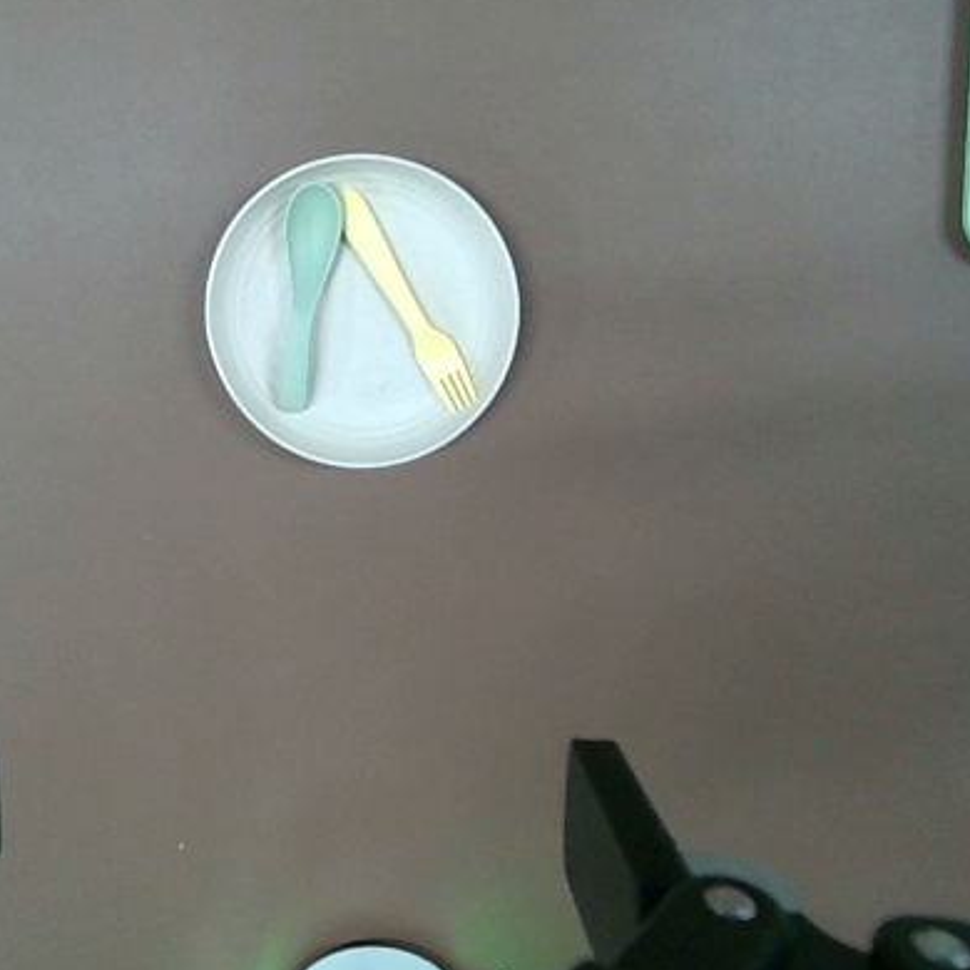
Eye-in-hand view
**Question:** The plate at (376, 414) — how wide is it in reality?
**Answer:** around 20.2 cm

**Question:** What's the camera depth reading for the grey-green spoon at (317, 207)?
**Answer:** around 60.7 cm

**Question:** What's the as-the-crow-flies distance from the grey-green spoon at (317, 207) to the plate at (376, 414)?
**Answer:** around 14.0 cm

